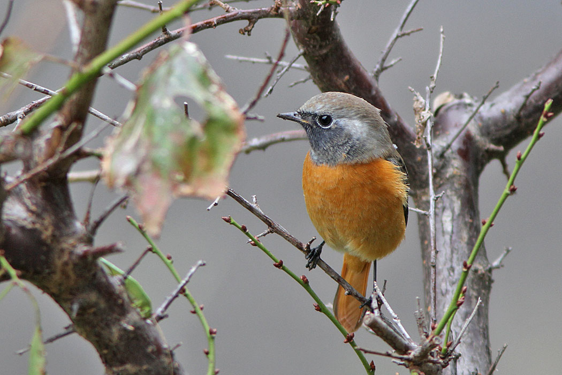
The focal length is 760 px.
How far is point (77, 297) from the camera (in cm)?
27.6
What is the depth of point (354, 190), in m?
0.498
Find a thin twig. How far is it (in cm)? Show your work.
Position in the image: (431, 185)
Edge pixels: (431, 322), (442, 28)
Size in the image = √((442 - 431)² + (322 - 28)²) = 294 px
Physical size ≈ 15.0 cm
Depth = focal length × physical size / size in the image = 760 × 15.0 / 294 = 38.8 cm
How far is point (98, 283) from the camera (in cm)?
27.9
